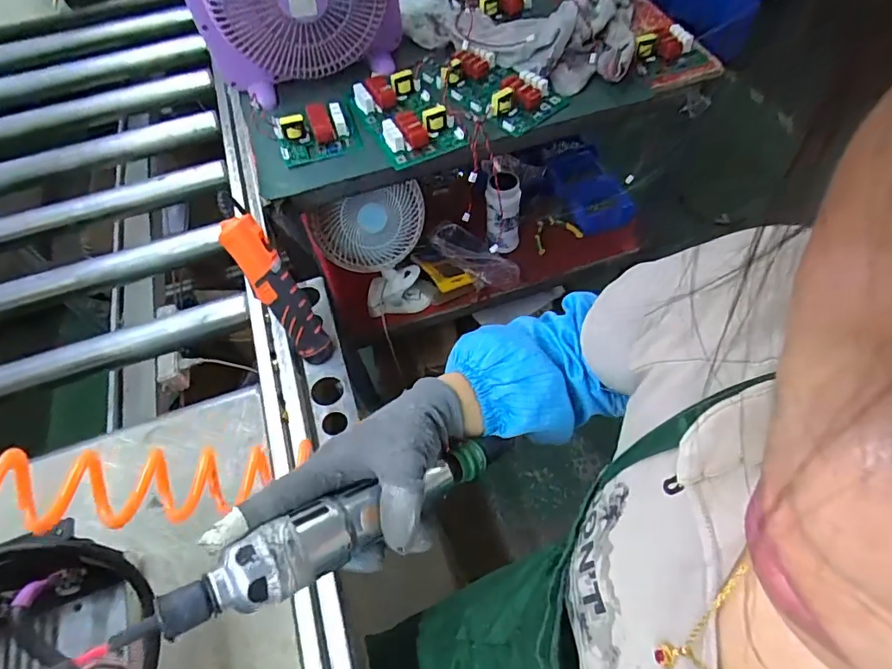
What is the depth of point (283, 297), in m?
0.585
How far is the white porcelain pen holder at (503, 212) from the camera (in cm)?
111.7
